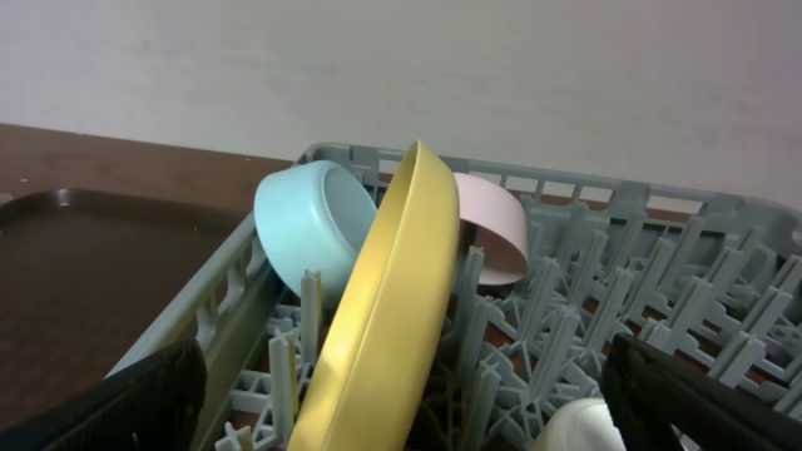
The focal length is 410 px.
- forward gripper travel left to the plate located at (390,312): 0.8 in
